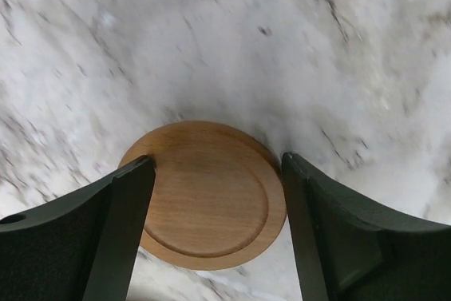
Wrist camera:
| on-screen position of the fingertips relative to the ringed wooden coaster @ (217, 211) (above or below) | above |
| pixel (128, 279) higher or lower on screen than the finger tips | lower |
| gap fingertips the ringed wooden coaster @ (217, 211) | 3 cm |
